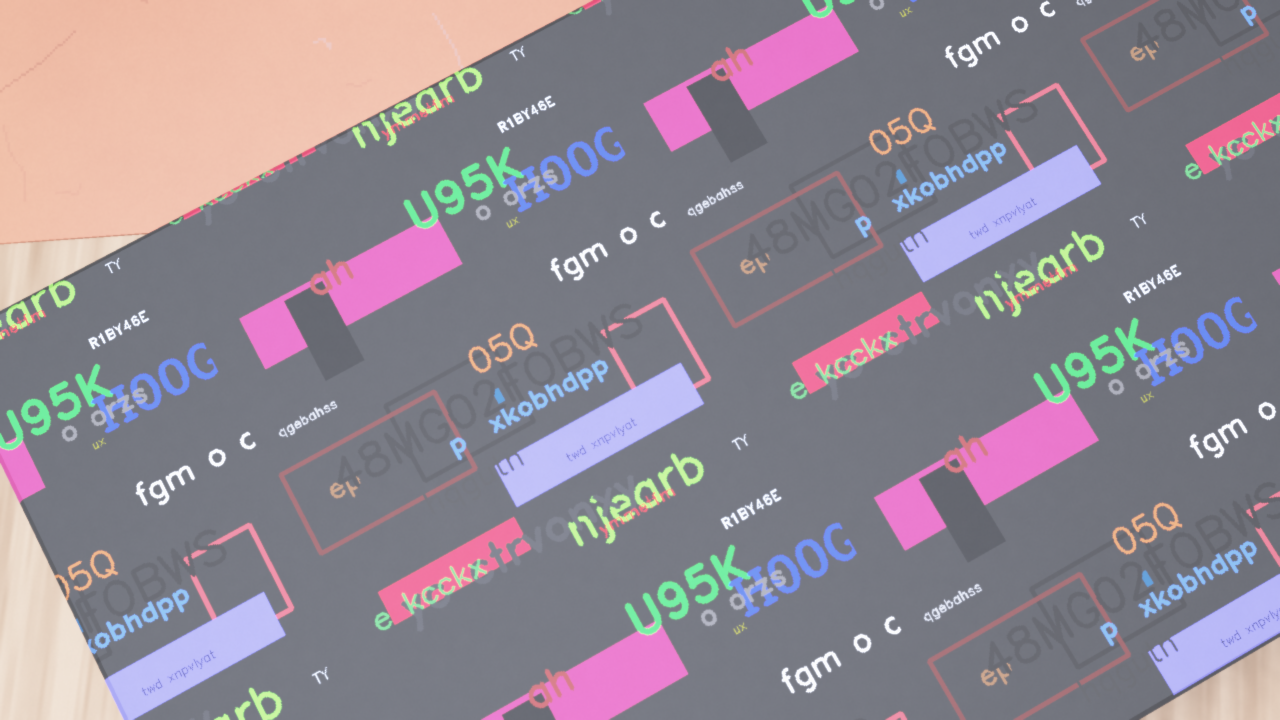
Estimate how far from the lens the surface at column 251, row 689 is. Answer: 192 millimetres.
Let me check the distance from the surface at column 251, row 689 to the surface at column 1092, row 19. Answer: 142 millimetres.
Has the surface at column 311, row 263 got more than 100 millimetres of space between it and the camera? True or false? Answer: True.
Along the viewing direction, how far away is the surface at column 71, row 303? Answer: 201 millimetres.
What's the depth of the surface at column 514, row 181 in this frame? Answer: 204 millimetres.
